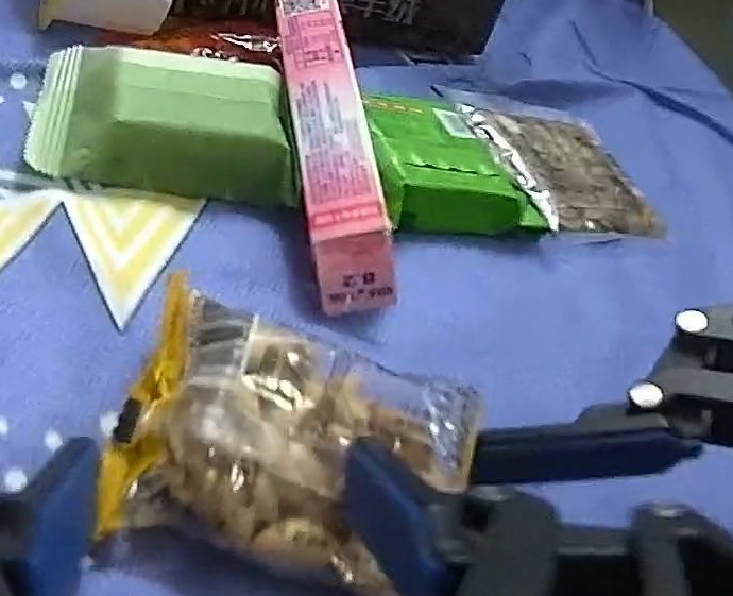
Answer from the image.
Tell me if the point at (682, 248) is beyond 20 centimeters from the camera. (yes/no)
Yes.
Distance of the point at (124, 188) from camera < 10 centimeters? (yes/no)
No.
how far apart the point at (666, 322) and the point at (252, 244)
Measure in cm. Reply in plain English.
About 16.8 centimeters apart.
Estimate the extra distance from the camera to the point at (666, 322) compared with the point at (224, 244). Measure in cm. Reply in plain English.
7.5 centimeters behind.
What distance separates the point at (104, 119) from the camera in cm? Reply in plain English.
Looks like 21.1 centimeters.
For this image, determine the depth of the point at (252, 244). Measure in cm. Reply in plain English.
Its depth is about 22.6 centimeters.
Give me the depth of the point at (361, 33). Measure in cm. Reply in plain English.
The depth is 35.2 centimeters.
